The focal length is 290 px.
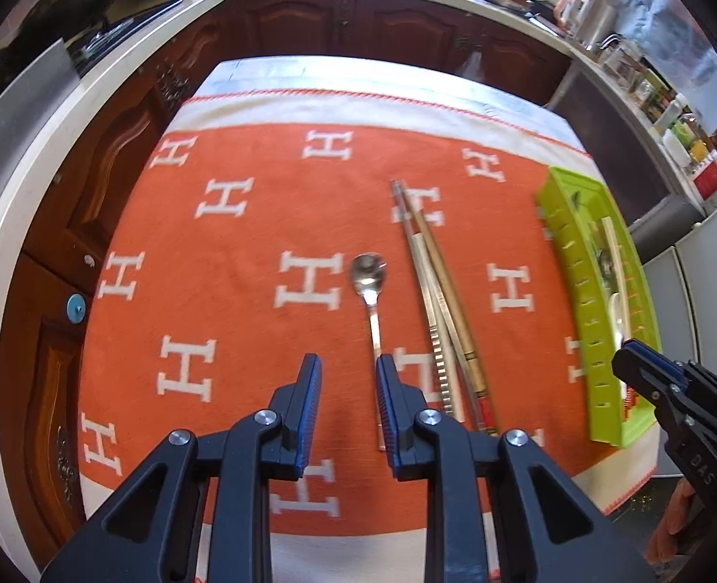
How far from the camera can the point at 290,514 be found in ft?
0.481

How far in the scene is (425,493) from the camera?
0.162 m

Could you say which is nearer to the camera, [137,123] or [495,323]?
[495,323]

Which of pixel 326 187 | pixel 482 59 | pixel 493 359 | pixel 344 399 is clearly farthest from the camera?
pixel 482 59

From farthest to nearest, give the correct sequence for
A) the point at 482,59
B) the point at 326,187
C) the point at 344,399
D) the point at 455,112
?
the point at 482,59 > the point at 455,112 > the point at 326,187 > the point at 344,399

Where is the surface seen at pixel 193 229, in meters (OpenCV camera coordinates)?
(-0.137, -0.051, 0.210)

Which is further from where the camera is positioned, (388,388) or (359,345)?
(359,345)

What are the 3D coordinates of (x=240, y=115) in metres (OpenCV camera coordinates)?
(-0.132, -0.199, 0.266)

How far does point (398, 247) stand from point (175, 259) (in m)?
0.179

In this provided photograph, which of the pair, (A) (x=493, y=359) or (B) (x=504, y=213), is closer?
(A) (x=493, y=359)

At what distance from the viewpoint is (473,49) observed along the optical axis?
615 millimetres

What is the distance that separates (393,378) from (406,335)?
0.105 meters

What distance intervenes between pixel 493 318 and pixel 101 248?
47.1 centimetres

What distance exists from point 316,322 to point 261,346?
0.042m

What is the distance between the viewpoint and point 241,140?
0.822ft

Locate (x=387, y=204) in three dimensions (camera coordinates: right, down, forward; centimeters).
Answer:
(2.5, -7.4, 23.9)

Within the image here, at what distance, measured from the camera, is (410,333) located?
202 mm

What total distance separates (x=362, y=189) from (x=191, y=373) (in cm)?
20.1

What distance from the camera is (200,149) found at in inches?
9.52

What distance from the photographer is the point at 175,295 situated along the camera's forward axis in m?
0.189

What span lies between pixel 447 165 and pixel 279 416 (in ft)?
0.909

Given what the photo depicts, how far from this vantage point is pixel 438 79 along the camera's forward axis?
13.90 inches

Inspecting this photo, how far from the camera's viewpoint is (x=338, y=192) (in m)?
0.237
